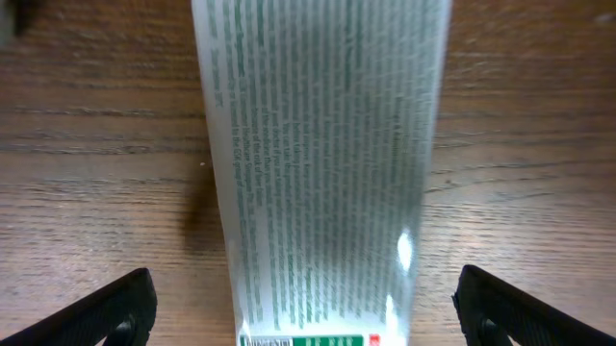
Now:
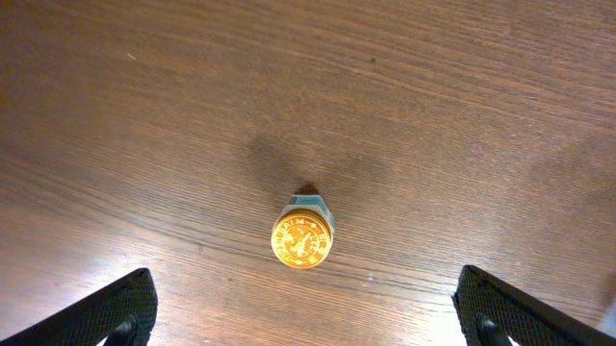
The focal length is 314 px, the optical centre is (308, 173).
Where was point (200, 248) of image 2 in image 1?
out of view
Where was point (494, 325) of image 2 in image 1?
on the gripper
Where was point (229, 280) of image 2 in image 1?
out of view
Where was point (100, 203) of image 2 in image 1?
out of view
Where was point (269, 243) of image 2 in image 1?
out of view
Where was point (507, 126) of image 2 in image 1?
out of view
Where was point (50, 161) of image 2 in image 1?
out of view
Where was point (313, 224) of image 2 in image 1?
out of view
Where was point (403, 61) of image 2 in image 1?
out of view
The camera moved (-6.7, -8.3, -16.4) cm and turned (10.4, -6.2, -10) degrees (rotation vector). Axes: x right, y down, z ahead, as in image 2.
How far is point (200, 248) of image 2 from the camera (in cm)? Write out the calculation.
Same point in image 1: out of view, so can't triangulate
Depth by eye ≈ 27.4 cm
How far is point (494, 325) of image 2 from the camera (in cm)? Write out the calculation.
Same point in image 1: it moves with the camera, so can't triangulate
Depth by eye ≈ 7.8 cm
